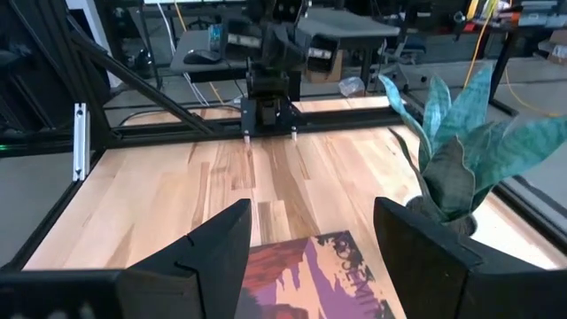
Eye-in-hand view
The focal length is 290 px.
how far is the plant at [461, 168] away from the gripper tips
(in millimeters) 193 millimeters
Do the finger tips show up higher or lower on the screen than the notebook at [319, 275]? higher
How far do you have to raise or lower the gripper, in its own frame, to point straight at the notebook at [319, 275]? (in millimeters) down by 206 millimeters
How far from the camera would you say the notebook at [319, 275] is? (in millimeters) 358 millimeters
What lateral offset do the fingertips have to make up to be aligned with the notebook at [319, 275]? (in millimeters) right by 27 millimeters
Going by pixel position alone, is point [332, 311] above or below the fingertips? below
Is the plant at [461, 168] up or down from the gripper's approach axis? down
